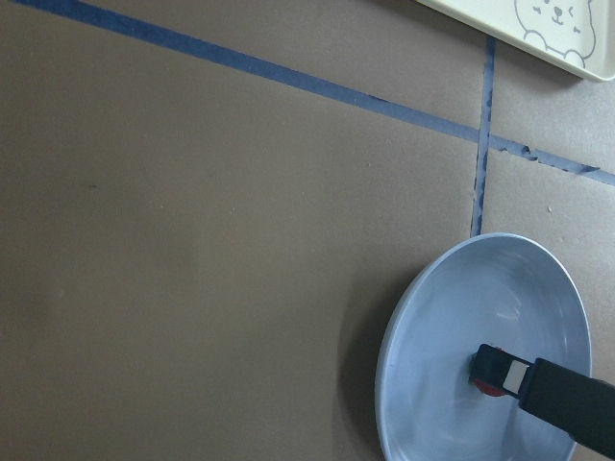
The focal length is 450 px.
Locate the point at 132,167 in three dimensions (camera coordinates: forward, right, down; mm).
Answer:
(226, -89, -33)

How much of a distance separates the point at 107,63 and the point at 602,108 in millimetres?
409

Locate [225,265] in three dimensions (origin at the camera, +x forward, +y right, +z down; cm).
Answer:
(24.7, -4.6, 1.8)

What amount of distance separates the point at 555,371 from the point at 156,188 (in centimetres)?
24.8

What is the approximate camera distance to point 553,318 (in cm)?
35.5

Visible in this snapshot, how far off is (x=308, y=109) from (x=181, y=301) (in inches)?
5.29

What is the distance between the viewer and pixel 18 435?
20.2cm

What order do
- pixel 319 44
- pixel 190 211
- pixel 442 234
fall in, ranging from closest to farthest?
pixel 190 211, pixel 319 44, pixel 442 234

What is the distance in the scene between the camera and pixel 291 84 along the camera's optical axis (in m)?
0.266

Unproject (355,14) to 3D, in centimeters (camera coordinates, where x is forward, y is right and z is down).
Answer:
(28.7, 3.0, -14.0)

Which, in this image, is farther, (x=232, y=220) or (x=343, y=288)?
(x=343, y=288)

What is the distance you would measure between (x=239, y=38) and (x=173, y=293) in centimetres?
14.6

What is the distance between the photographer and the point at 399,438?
0.939 feet

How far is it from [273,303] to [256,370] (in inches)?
1.51

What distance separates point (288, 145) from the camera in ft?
0.869

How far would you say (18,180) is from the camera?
203 mm

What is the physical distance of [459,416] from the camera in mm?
315

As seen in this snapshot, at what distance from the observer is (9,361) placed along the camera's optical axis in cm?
20.1

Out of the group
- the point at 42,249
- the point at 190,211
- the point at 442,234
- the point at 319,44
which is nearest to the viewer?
the point at 42,249

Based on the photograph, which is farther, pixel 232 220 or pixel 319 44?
pixel 319 44

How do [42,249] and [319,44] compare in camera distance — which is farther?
[319,44]

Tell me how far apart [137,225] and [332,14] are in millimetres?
175

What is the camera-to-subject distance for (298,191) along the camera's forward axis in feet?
0.877
